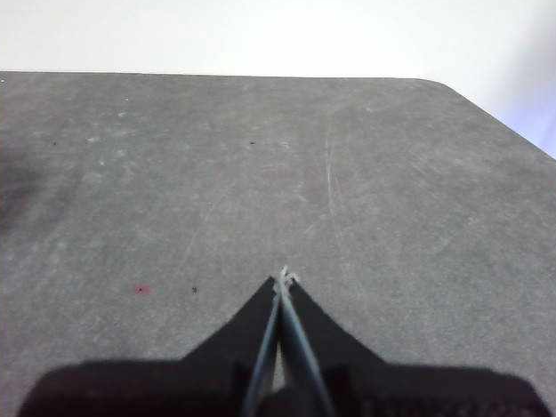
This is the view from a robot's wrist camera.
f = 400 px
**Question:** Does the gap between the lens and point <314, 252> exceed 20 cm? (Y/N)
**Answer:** Y.

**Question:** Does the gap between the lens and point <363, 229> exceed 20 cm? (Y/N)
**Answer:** Y.

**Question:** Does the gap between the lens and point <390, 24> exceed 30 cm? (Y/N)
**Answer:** Y.

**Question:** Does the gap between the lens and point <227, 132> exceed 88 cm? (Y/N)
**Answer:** N.

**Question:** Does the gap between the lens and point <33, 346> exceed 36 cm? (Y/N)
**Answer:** N.

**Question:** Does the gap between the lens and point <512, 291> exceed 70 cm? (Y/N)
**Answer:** N.

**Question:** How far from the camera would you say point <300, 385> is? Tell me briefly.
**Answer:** The depth is 9.4 cm.

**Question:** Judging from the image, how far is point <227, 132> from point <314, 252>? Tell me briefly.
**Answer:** Roughly 25.0 cm.

